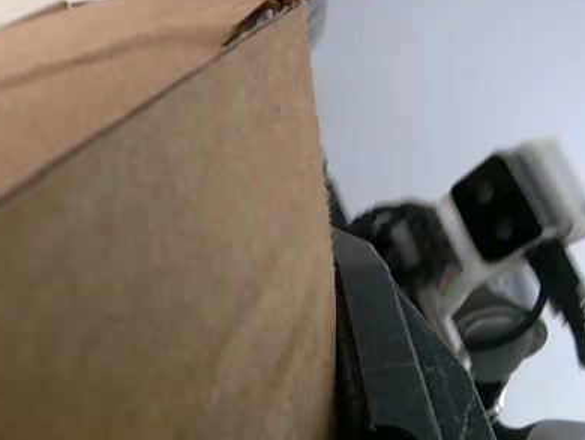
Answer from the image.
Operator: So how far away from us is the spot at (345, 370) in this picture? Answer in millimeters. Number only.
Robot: 67
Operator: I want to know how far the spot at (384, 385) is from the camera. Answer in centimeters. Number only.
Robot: 6.3
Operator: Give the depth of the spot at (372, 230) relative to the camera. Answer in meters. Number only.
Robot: 0.281
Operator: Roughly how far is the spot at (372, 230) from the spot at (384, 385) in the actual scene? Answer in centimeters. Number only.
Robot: 22.0
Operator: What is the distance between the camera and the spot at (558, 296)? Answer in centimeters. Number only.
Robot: 24.9
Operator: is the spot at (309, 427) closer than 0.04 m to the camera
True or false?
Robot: False
